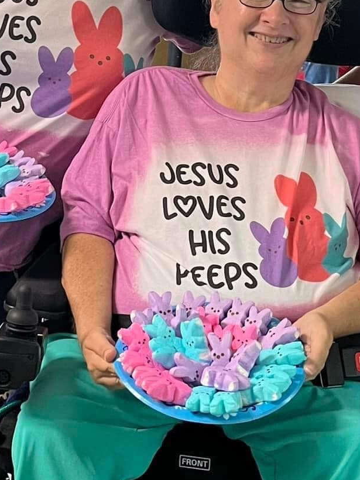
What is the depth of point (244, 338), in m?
1.19
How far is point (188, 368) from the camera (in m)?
1.10
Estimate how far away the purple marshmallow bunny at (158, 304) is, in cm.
127.1
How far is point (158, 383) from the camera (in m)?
1.06
